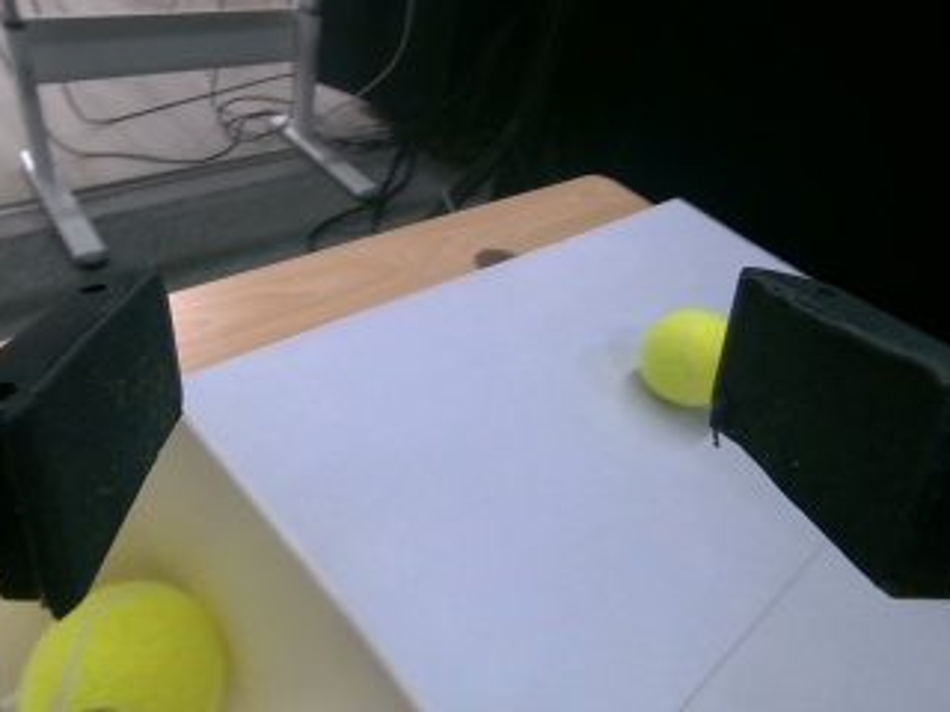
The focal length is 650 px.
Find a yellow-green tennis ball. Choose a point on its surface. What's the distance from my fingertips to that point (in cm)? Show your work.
Where the fingertips would meet: at (434, 328), depth: about 10.8 cm
Yellow-green tennis ball: at (681, 354), depth: about 41.2 cm
Forward = object depth - fingertip depth = 41.2 - 10.8 = 30.4 cm
Right of the fingertips: about 17.1 cm
Down from the fingertips: about 0.4 cm
Distance = sqrt(forward^2 + right^2 + down^2) = sqrt(30.4^2 + 17.1^2 + 0.4^2) = 34.9 cm
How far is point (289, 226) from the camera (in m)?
1.743
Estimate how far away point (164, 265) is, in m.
1.530
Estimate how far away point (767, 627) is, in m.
0.333
